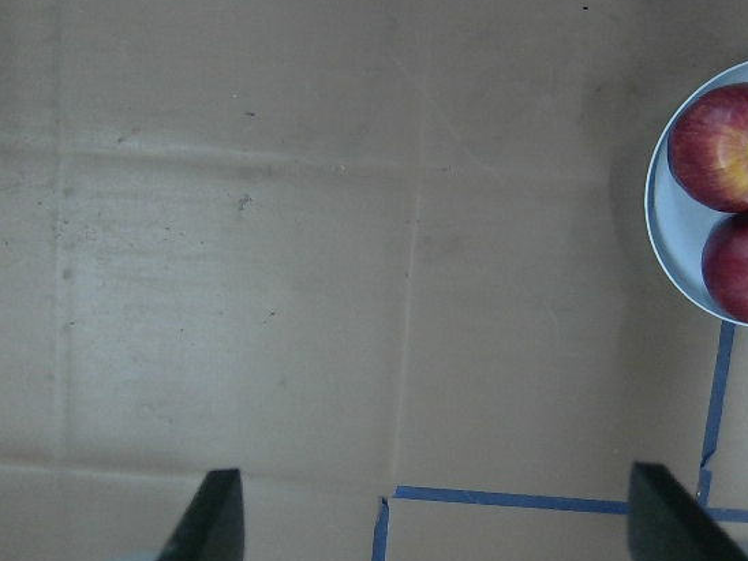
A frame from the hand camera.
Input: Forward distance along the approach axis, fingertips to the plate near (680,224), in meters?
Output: 0.283 m
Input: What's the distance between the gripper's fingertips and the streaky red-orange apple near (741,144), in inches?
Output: 12.2 in
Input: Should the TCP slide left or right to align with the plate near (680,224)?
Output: right
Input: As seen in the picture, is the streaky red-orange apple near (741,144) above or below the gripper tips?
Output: above
